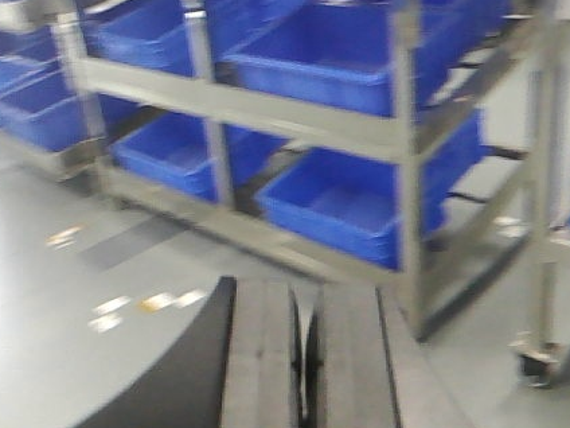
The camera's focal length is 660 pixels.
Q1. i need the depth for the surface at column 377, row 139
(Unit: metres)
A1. The surface at column 377, row 139 sits about 1.51 metres away.

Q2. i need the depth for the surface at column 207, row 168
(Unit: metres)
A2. The surface at column 207, row 168 sits about 2.03 metres away.

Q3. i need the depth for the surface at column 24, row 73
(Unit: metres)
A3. The surface at column 24, row 73 sits about 2.82 metres away.

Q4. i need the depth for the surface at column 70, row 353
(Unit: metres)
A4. The surface at column 70, row 353 sits about 1.71 metres away.

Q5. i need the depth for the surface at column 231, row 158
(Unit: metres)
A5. The surface at column 231, row 158 sits about 1.99 metres away.

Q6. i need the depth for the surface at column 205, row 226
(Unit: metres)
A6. The surface at column 205, row 226 sits about 2.11 metres away.

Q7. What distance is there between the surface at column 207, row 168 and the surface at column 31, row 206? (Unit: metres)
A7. Somewhere around 0.88 metres.

